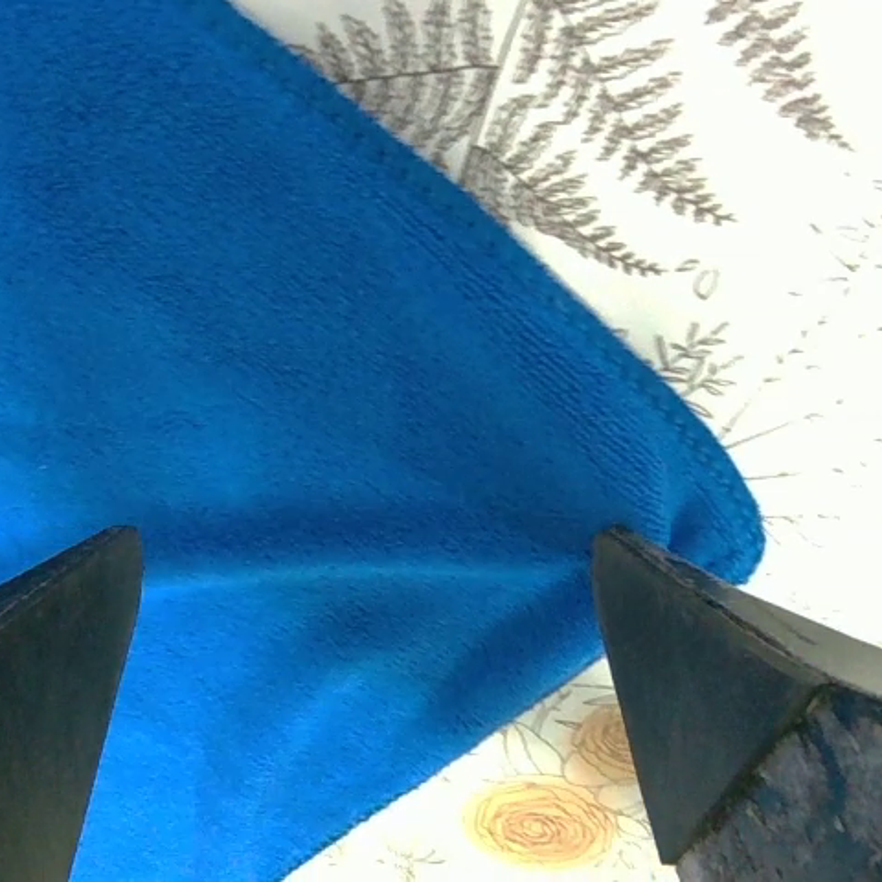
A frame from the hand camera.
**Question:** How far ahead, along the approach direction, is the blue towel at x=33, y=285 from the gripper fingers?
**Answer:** 3.5cm

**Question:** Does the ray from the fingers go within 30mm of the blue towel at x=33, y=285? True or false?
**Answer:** false

